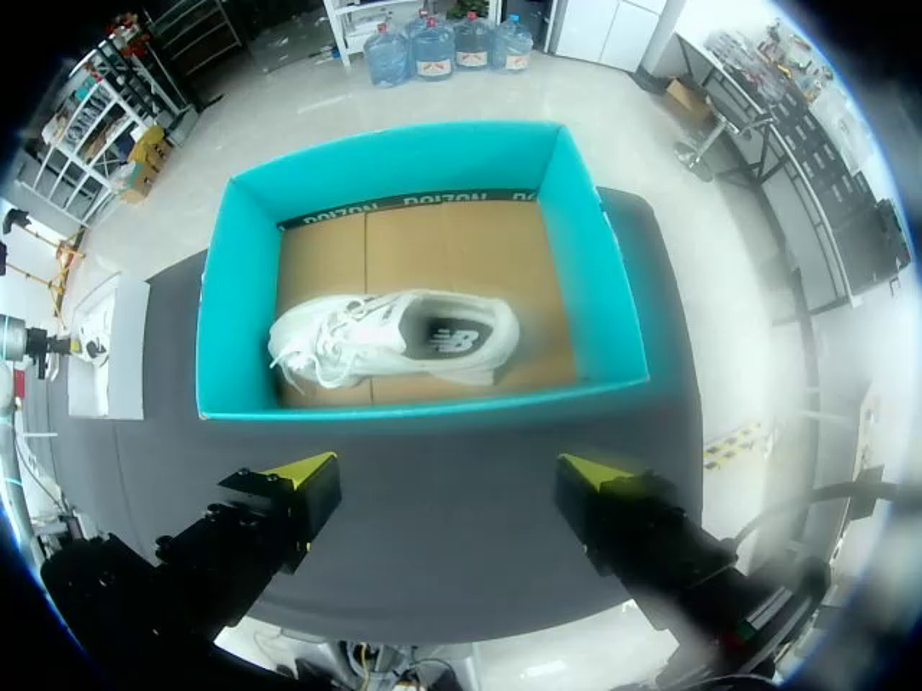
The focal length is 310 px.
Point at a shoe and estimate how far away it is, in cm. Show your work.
Pixel: (334, 341)
Endpoints: (392, 294), (394, 374)
Apparent span = √((394 - 392)² + (374 - 294)²) = 80 px
Real span ≈ 7.1 cm
Depth = focal length × real span / apparent span = 310 × 7.1 / 80 = 27.5 cm
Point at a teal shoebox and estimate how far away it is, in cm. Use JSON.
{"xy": [421, 164], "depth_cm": 31.7}
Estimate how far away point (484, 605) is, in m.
0.316
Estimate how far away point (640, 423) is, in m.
0.353
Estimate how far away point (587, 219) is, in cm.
26.8
